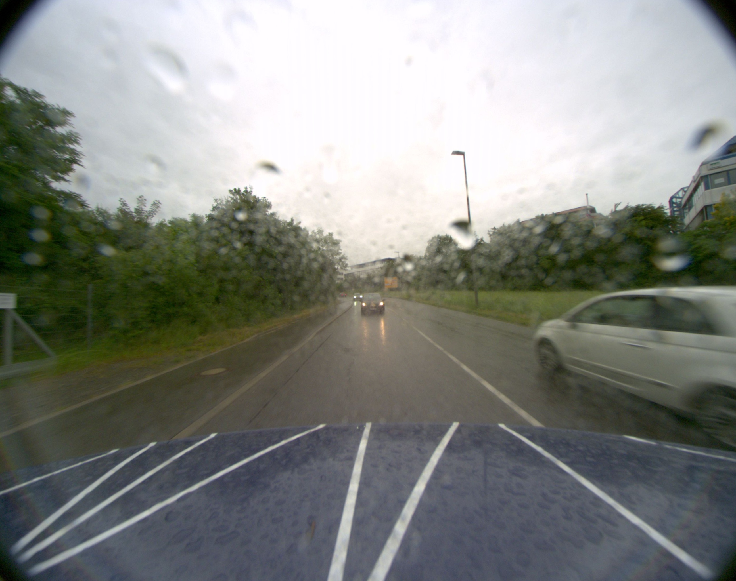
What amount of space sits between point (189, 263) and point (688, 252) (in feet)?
107

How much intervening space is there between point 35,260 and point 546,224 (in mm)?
41964

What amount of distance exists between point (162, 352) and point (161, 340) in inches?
30.0

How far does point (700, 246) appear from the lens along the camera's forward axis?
19359 mm

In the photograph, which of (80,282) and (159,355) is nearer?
(159,355)

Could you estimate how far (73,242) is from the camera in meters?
10.8

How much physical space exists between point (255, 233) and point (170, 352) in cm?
963

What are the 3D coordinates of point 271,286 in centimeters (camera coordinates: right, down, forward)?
(-578, -37, 1529)

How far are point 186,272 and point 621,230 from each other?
1453 inches

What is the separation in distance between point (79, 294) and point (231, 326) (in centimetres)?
666

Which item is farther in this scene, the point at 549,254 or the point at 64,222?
the point at 549,254

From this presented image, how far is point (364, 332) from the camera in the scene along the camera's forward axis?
10.6 m

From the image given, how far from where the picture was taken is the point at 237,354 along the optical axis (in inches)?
298

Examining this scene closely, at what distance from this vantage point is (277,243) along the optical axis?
1810cm

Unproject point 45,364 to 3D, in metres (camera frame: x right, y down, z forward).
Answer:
(-8.13, 1.78, 6.49)

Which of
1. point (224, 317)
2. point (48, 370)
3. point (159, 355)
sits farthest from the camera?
point (224, 317)

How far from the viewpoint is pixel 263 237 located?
590 inches

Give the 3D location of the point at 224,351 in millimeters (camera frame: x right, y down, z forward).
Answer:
(-4487, 1805, 7996)

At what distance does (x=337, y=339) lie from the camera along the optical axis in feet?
30.7

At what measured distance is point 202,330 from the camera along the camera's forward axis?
348 inches

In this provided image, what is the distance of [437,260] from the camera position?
209 ft

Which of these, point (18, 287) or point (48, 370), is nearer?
point (48, 370)

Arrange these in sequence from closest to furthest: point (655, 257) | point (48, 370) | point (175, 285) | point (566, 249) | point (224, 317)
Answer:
1. point (48, 370)
2. point (175, 285)
3. point (224, 317)
4. point (655, 257)
5. point (566, 249)
